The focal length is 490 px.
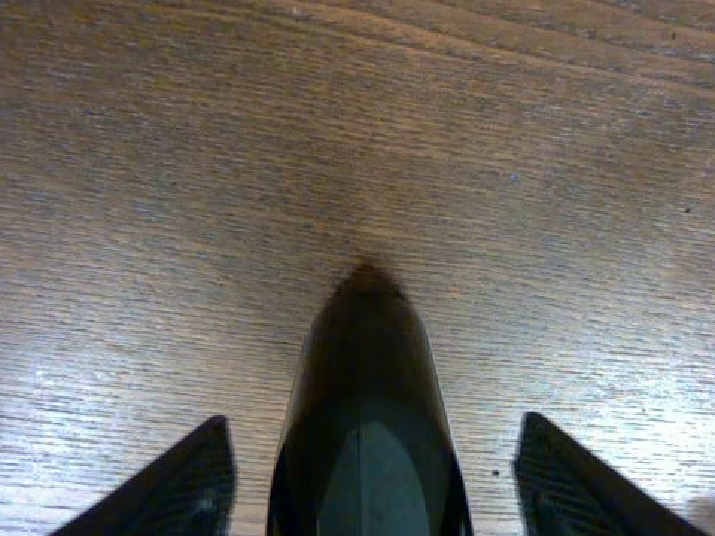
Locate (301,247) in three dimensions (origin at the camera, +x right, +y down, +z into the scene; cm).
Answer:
(-1.5, -0.5, 13.0)

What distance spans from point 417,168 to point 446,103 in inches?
0.67

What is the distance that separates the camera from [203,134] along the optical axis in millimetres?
121

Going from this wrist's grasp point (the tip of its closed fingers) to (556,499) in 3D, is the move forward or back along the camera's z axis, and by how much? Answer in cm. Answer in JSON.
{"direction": "back", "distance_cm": 2.1}

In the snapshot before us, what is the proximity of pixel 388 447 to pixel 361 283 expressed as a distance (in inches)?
2.52

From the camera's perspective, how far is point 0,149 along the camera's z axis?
0.406 feet

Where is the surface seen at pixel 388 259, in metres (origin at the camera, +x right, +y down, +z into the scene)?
(0.008, -0.002, 0.130)

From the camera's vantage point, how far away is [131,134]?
12.2cm

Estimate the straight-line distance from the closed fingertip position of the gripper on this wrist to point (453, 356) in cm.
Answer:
5.2

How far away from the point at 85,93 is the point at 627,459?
0.187 meters

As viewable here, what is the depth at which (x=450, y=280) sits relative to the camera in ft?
0.433

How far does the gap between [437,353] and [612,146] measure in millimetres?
72

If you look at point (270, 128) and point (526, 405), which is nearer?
point (270, 128)

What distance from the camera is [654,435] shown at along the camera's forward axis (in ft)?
0.483

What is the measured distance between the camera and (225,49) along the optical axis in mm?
115

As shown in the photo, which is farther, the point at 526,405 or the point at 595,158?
the point at 526,405

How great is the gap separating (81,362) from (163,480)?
9.2 centimetres

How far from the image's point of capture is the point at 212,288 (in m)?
0.135

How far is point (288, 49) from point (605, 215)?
90 millimetres

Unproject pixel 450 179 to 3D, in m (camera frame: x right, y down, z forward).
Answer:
(0.024, -0.023, 0.123)

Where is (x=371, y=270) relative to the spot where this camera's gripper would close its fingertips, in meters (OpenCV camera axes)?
(0.000, -0.033, 0.036)

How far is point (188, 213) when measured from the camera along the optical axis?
0.420ft

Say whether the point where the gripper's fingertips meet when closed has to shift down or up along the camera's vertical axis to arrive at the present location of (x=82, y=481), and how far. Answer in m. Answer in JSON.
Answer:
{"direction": "down", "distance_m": 0.035}

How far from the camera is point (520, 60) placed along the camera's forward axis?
11.3 centimetres

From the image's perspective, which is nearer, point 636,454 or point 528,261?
point 528,261
